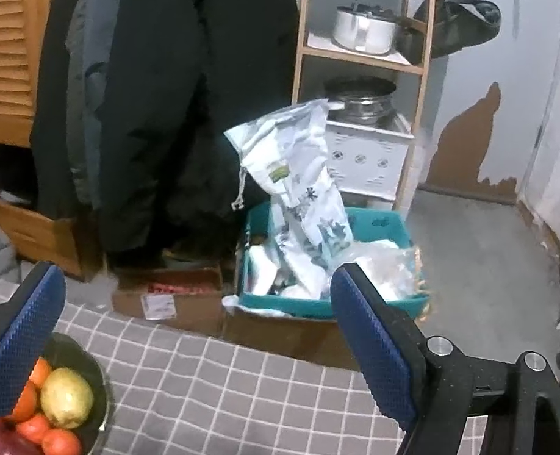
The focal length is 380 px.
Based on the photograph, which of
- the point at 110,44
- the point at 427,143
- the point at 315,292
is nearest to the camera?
the point at 110,44

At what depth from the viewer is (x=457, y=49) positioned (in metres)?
0.78

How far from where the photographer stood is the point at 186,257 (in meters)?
1.00

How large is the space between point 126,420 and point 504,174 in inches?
75.75

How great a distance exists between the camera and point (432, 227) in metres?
1.52

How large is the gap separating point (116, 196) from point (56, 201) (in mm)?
186

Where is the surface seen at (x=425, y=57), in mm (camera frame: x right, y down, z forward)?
(336, -349, 721)

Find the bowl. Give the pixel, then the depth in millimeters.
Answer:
(93, 431), 341 millimeters

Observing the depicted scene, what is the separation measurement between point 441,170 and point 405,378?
182.6 cm

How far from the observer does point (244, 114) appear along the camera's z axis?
65.9cm

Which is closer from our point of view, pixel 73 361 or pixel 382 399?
pixel 382 399

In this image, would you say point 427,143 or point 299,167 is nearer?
point 299,167

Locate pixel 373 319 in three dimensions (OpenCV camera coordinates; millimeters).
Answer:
(24, 24, 93)

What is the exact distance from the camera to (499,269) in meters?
1.33

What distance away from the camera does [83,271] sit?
96.3 cm

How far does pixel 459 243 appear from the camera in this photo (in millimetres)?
1451

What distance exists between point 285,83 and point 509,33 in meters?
1.26

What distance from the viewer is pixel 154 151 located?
2.024ft
